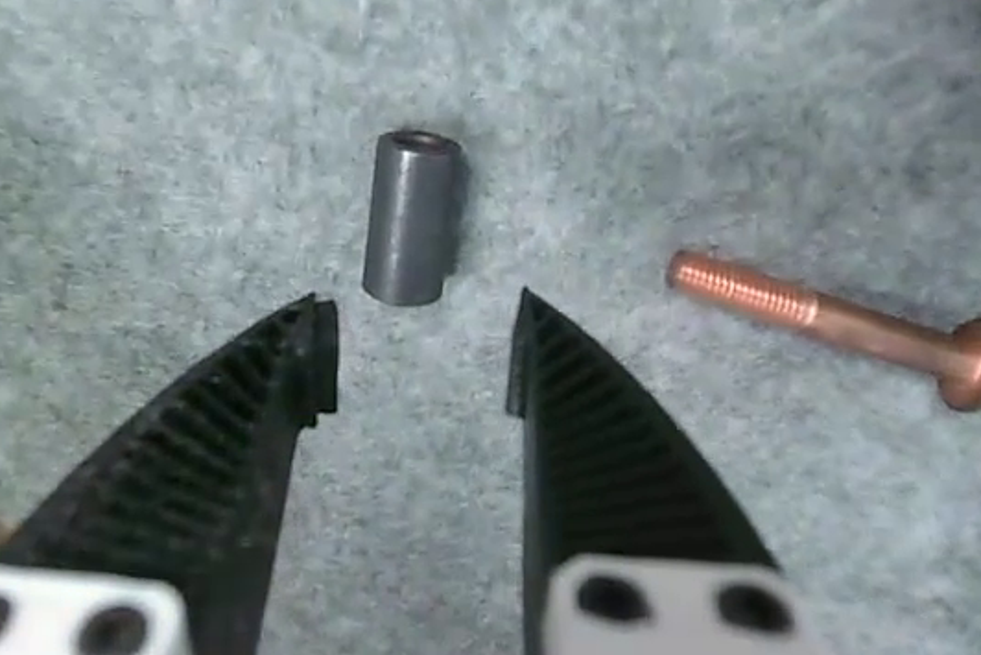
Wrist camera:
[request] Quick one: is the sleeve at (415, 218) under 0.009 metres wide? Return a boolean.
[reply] false
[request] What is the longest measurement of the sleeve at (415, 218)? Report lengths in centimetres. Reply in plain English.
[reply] The real-world length of the sleeve at (415, 218) comes to approximately 3.7 centimetres.
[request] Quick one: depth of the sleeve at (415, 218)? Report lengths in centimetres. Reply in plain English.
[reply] Measured from the camera, the sleeve at (415, 218) is 17.3 centimetres away.
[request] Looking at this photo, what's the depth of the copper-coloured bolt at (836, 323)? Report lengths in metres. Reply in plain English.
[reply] The estimated depth of the copper-coloured bolt at (836, 323) from the camera is 0.173 metres.
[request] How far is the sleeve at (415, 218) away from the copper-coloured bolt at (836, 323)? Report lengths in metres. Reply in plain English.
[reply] As the crow flies, the sleeve at (415, 218) to the copper-coloured bolt at (836, 323) is 0.089 metres.
